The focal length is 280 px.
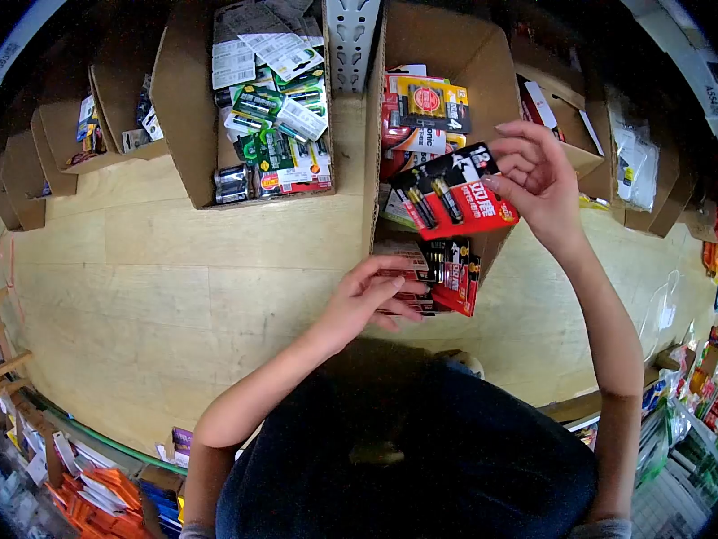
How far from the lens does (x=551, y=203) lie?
174 millimetres

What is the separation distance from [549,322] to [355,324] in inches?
21.24

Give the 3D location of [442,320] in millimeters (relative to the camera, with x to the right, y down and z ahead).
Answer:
(150, 90, 476)

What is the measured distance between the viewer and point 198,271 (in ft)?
1.46

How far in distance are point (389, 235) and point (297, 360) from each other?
0.26 m

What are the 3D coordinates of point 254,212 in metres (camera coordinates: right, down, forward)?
(-0.174, -0.097, 0.435)

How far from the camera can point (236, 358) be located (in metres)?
0.47

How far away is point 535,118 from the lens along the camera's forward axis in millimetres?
327

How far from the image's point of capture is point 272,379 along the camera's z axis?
0.25 m

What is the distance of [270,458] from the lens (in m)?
0.46

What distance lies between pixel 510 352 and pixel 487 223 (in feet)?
1.40

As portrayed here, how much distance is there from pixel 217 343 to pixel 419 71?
1.954 ft

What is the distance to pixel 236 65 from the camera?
325 millimetres

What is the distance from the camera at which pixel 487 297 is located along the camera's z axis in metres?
0.48

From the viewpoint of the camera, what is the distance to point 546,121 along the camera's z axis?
30.3 centimetres

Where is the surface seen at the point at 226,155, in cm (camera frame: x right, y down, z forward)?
(-22.5, -19.8, 40.5)

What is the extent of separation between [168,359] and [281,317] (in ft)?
0.94

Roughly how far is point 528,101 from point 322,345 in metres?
0.48
